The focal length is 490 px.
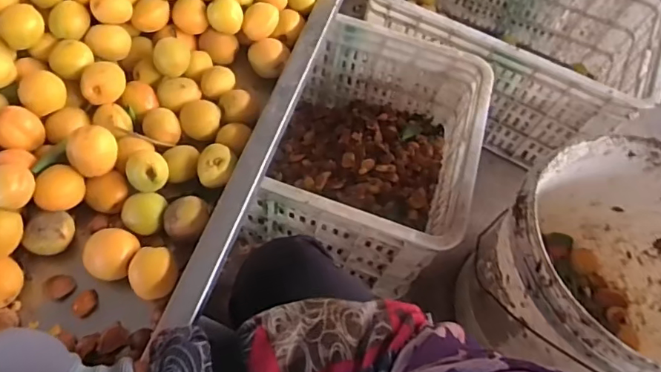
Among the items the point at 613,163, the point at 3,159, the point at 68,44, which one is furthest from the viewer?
the point at 613,163

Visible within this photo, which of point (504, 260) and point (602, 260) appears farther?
point (602, 260)

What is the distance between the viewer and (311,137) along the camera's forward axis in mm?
998

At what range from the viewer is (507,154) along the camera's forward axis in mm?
1102

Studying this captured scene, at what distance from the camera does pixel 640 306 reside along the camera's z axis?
897 mm

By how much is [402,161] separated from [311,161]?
0.561ft

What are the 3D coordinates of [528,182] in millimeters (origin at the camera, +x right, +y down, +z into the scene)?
(258, -8, 678)

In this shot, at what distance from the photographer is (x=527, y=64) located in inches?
34.50

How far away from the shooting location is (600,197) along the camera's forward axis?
0.852m

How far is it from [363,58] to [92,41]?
0.513 meters

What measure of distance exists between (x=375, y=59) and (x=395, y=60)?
36mm

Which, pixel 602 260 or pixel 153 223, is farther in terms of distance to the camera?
pixel 602 260

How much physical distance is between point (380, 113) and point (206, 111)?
52.0cm

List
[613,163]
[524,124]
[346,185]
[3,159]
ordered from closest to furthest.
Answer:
1. [3,159]
2. [613,163]
3. [346,185]
4. [524,124]

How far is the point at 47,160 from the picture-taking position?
18.16 inches

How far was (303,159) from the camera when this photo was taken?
3.168 ft

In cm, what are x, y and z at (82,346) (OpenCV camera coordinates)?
(-21.8, 13.9, 43.1)

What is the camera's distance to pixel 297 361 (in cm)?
36.0

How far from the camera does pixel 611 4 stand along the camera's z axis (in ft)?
3.577

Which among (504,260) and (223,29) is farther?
(504,260)

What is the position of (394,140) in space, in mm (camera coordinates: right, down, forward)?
(118, -88, 942)

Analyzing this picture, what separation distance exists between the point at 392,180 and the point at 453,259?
0.676 ft

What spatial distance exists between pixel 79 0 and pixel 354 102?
602 mm
